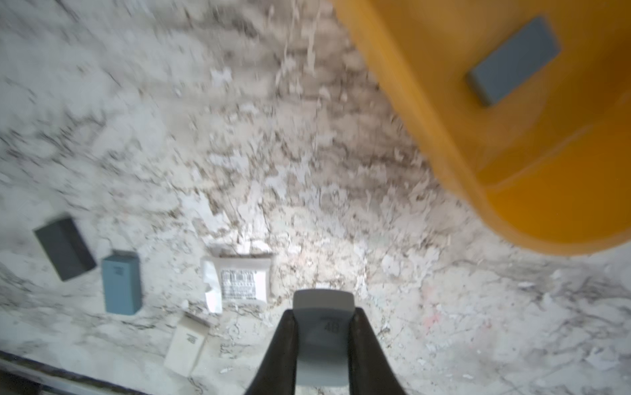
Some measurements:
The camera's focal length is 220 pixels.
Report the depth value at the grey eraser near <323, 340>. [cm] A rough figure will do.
9 cm
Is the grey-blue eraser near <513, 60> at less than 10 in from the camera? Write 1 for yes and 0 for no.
1
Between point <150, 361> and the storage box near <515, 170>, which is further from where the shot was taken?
point <150, 361>
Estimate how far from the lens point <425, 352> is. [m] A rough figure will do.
0.19 m
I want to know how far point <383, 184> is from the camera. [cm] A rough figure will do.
16 cm
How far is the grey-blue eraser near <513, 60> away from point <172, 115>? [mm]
224 mm
